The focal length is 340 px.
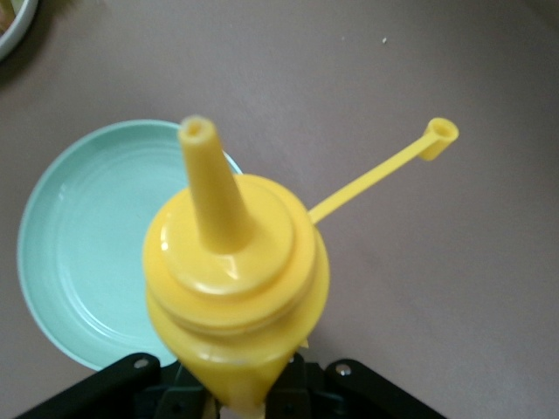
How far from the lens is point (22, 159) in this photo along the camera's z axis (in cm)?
30.9

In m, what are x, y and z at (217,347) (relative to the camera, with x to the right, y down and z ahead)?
(-0.016, 0.033, 0.082)

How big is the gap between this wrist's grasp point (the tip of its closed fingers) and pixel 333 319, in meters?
0.121

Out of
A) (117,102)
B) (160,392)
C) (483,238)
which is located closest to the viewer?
(160,392)

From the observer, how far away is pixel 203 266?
75 mm

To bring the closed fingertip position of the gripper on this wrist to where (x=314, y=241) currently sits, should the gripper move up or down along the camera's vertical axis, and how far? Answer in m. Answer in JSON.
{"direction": "up", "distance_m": 0.052}

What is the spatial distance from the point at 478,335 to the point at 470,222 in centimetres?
8.8

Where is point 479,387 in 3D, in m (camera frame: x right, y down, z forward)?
(0.151, 0.135, 0.255)

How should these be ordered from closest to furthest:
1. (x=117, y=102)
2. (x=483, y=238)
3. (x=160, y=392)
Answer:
(x=160, y=392), (x=483, y=238), (x=117, y=102)

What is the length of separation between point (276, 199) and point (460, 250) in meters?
0.235

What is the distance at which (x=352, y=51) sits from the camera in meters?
0.296

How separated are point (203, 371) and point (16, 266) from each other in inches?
11.87

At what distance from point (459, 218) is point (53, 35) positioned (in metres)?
0.406

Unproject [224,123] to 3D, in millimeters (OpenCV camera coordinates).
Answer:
(-50, -77, 297)

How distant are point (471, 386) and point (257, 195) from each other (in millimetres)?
267

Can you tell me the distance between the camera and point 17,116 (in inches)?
12.39

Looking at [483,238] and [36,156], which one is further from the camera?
[36,156]

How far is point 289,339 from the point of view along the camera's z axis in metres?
0.087

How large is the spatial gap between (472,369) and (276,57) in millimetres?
304

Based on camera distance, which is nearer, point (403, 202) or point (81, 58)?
point (403, 202)

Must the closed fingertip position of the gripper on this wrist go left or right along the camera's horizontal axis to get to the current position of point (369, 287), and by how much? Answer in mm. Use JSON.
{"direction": "right", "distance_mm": 81}

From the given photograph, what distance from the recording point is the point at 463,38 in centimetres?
29.0

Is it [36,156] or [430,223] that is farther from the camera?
[36,156]

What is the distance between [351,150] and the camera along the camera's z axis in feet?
0.937

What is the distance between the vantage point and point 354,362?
0.370 ft

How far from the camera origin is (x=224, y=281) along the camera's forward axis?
0.244 feet

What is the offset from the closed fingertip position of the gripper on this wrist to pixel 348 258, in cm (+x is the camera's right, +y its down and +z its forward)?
(6.5, -2.1, 11.1)
